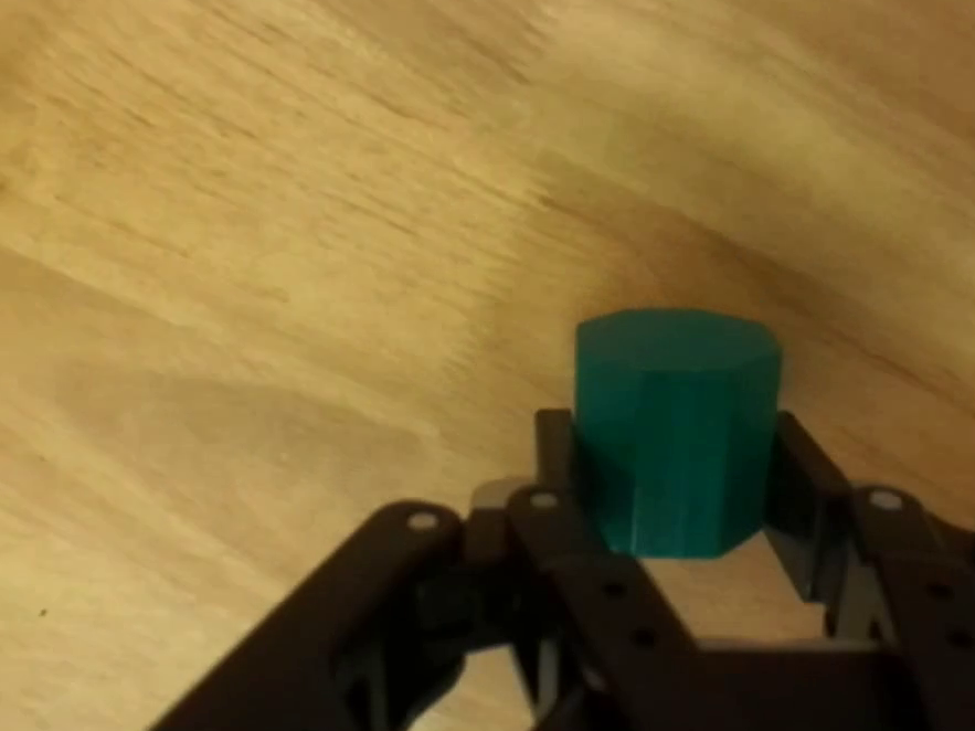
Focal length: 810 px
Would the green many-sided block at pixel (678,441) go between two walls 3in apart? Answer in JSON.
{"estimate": true}
